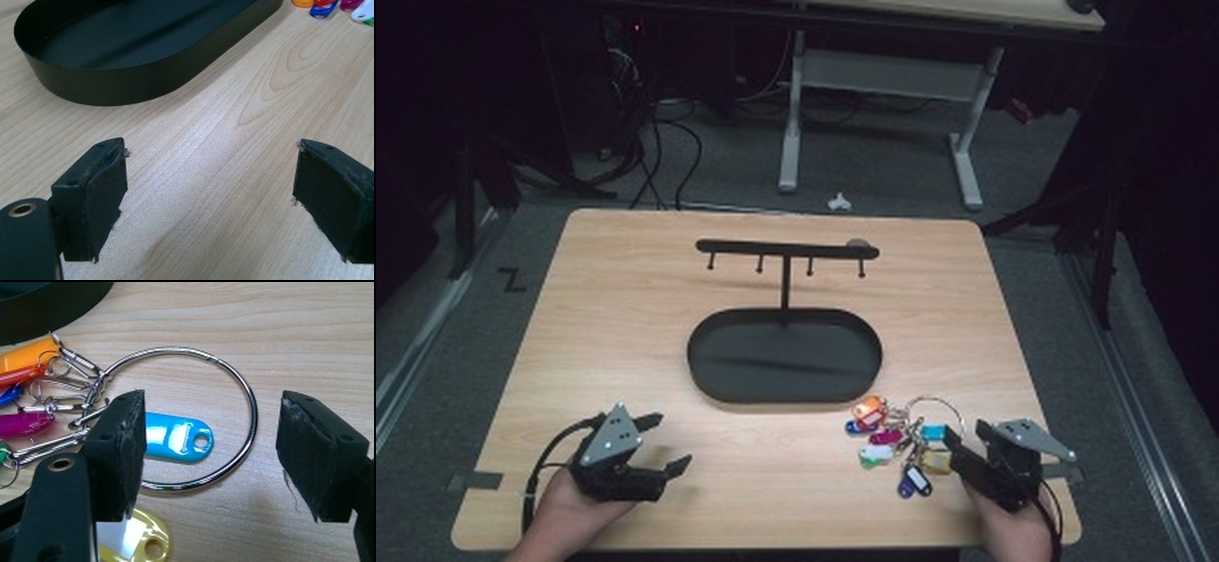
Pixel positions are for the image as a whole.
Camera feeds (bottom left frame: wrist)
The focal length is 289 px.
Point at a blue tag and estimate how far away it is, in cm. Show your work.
Location: (177, 437)
Endpoints: (175, 461), (181, 416)
Apparent size = √((181 − 175)² + (461 − 416)²) = 45 px
Physical size ≈ 2.2 cm
Depth = focal length × physical size / apparent size = 289 × 2.2 / 45 = 14.1 cm
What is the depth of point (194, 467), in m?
0.13
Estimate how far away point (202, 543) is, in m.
0.11
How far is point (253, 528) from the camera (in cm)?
11.3
